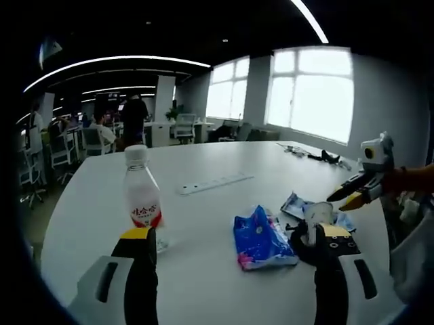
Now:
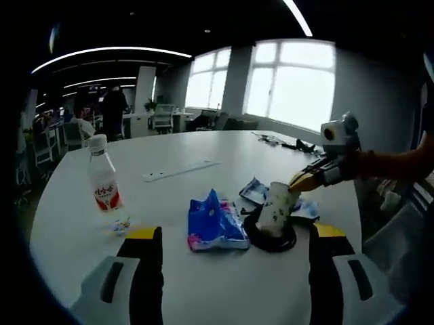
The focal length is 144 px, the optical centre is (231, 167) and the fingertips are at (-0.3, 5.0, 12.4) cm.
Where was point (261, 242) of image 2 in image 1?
[308, 256]
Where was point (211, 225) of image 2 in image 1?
[261, 243]
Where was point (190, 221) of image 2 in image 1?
[237, 238]
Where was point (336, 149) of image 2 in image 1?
[375, 168]
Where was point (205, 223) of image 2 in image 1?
[254, 241]
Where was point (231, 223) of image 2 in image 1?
[279, 240]
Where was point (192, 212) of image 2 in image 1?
[237, 230]
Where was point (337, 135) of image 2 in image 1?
[376, 155]
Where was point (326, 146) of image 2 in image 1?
[366, 164]
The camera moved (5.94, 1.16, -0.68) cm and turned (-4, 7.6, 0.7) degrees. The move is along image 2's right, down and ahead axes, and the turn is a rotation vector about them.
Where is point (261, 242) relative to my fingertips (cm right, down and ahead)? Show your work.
Same point in image 1: (308, 256)
Lens distortion: too large to triangulate
Estimated depth ≈ 23.5 cm
Right of the camera ≈ 5.5 cm
Down from the camera ≈ 13.7 cm
Offset = (right, down, depth) − fingertips = (5.5, 13.7, 23.5) − (-0.3, 5.0, 12.4) = (5.8, 8.7, 11.1) cm
Between the fingers? no
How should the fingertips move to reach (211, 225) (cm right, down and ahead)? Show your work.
Same point in image 1: (261, 243)
Lens distortion: too large to triangulate
Estimated depth ≈ 25.1 cm
Right of the camera ≈ -3.8 cm
Down from the camera ≈ 10.9 cm
Offset = (right, down, depth) − fingertips = (-3.8, 10.9, 25.1) − (-0.3, 5.0, 12.4) = (-3.5, 5.9, 12.7) cm
Between the fingers? no
